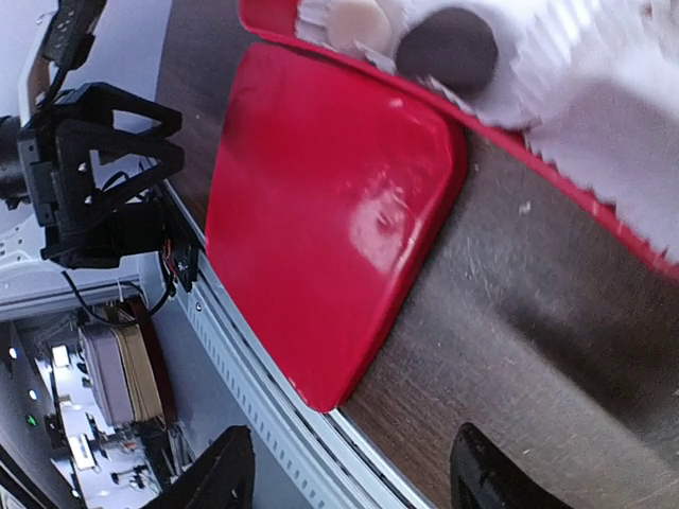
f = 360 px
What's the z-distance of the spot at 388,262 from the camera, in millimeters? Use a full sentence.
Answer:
In this image, the depth of the spot at 388,262 is roughly 146 mm.
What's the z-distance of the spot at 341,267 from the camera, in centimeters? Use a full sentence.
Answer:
From the viewpoint of this photo, the spot at 341,267 is 16.8 cm away.
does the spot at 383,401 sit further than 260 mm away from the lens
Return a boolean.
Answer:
false
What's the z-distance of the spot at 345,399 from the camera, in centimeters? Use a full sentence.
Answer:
The distance from the camera to the spot at 345,399 is 19.6 cm.
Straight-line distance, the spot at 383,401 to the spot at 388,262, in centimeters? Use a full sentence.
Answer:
A string stretched from the spot at 383,401 to the spot at 388,262 would measure 8.3 cm.
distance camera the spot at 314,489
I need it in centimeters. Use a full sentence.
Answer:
In this image, the depth of the spot at 314,489 is roughly 24.7 cm.
